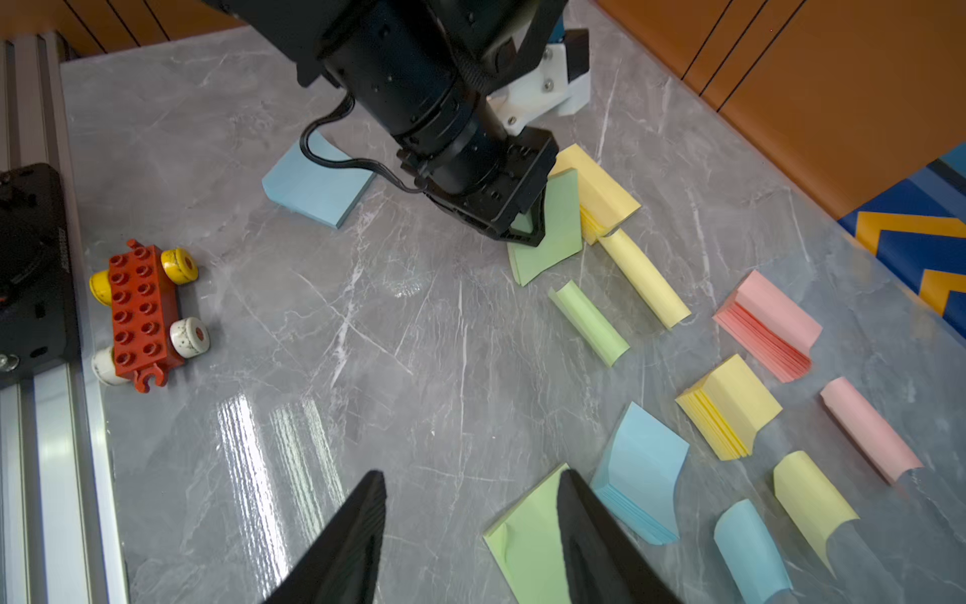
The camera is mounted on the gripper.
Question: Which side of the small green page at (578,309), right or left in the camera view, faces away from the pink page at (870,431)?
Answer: Left.

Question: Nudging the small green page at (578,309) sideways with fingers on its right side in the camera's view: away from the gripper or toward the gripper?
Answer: Toward the gripper.

